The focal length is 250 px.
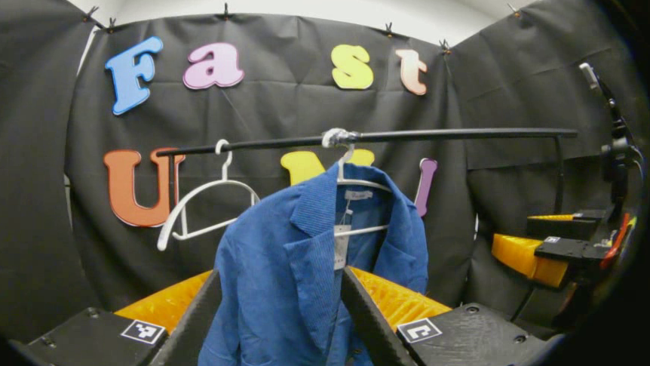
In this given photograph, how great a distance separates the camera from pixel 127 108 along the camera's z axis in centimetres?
55.4

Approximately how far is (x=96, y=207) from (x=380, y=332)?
880mm

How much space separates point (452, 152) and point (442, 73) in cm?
40.6

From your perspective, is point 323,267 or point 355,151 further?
point 355,151

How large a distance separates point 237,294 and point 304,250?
116mm

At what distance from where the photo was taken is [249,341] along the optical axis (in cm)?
27.1

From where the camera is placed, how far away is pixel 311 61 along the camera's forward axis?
0.783 metres

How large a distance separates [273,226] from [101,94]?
2.724 feet

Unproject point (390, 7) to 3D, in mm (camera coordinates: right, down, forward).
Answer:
(491, -1245, 1117)

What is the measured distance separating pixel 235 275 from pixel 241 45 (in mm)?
838

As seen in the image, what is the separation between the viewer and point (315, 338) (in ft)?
0.936

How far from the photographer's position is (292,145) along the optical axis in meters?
0.378

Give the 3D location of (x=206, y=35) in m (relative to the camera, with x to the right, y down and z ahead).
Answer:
(-0.416, -0.619, 0.650)

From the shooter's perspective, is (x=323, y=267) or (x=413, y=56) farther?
(x=413, y=56)

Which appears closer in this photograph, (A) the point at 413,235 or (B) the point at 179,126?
(A) the point at 413,235

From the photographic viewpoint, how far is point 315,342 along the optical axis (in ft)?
0.934

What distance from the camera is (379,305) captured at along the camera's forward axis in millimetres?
109

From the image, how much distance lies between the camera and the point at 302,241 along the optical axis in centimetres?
31.5

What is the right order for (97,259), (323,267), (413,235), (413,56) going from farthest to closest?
1. (413,56)
2. (97,259)
3. (413,235)
4. (323,267)

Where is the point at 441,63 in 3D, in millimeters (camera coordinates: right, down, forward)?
(567, -596, 889)

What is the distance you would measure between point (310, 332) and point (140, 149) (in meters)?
0.736

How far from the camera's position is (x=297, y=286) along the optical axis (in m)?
0.308

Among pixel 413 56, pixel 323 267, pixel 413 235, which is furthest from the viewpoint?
pixel 413 56
